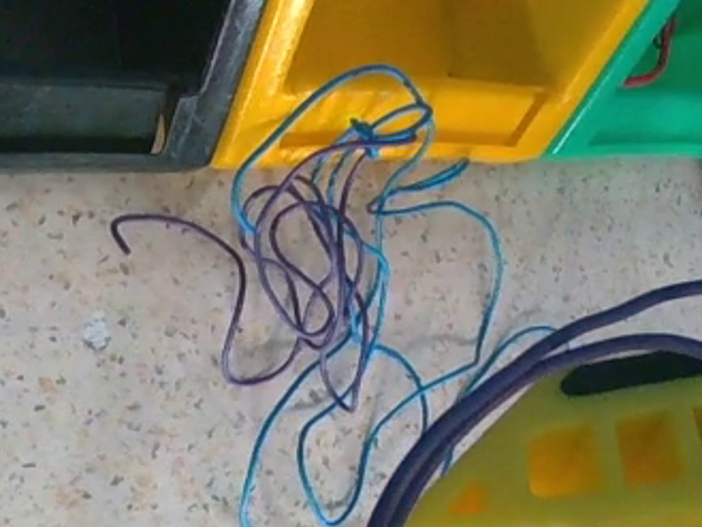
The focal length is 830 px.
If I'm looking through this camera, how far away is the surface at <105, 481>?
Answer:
22.5 centimeters.
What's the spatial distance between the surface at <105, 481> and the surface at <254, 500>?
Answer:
4.7 centimeters.
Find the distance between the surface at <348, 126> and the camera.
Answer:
21.9 centimeters.
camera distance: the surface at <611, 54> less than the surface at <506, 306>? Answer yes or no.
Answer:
Yes.
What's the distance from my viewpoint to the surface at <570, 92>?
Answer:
26.2 centimeters.
